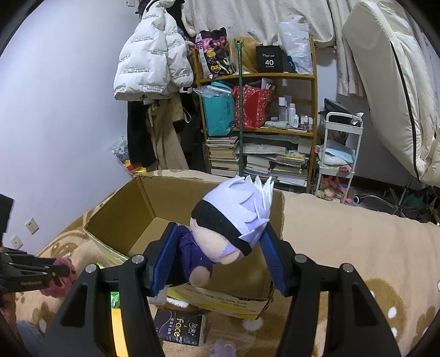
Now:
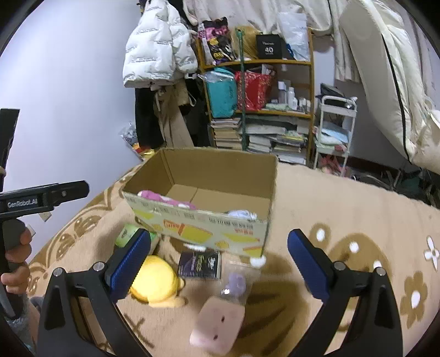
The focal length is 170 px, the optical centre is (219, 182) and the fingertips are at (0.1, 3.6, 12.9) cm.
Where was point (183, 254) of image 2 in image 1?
[158, 313]
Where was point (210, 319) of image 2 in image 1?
out of view
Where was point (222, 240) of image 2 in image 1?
[205, 303]
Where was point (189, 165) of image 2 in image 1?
[173, 198]
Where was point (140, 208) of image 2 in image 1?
[106, 252]
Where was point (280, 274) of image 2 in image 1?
[279, 338]
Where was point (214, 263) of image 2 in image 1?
[196, 329]
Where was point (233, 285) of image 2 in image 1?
[220, 355]
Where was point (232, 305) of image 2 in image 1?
out of view
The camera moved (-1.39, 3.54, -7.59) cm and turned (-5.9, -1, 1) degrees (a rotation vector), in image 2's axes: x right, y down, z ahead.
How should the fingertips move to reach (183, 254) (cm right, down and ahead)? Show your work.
In image 1: (158, 313)
Lens distortion: too large to triangulate
Depth ≈ 25.8 cm
Right of the camera ≈ -6.0 cm
Down from the camera ≈ 12.0 cm
Offset = (right, down, depth) − fingertips = (-6.0, 12.0, 25.8) − (0.1, 3.6, 12.9) = (-6.1, 8.4, 12.9) cm
Is that point where the fingertips would close? no
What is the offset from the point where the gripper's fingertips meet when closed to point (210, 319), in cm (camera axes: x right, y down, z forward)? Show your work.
In image 1: out of view, so can't triangulate
Depth ≈ 15.2 cm
Right of the camera ≈ -1.0 cm
Down from the camera ≈ 16.3 cm
Offset = (right, down, depth) − fingertips = (-1.0, 16.3, 15.2) − (0.1, 3.6, 12.9) = (-1.1, 12.7, 2.3) cm
Is that point where the fingertips would close? no
